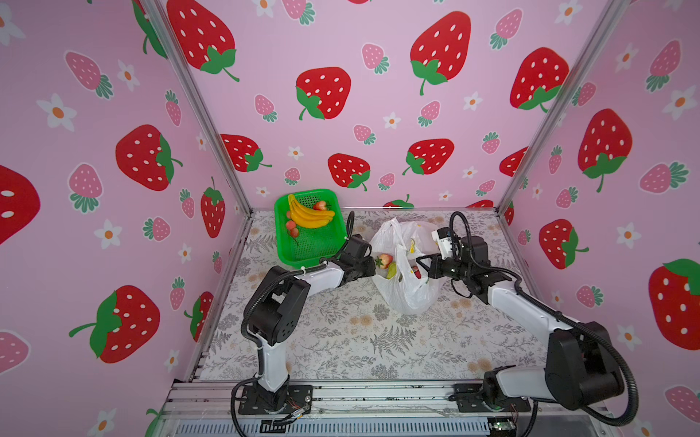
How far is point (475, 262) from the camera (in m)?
0.670
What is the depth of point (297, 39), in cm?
76.3
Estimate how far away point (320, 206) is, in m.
1.192
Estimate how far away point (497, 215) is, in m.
1.256
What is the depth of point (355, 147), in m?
1.032
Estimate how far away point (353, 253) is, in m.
0.778
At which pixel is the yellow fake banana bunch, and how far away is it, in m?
(304, 216), 1.167 m
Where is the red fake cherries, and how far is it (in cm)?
(292, 231), 112.1 cm
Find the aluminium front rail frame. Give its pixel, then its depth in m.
(195, 408), 0.743 m
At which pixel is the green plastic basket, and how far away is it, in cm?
(309, 228), 114.6 cm
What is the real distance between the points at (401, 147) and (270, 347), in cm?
83.0
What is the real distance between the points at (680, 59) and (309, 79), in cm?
90.2
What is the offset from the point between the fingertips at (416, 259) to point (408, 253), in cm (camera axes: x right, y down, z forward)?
-2.2, -1.7, 3.3
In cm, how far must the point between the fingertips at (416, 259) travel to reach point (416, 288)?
9.5
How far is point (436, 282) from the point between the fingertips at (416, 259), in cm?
10.1
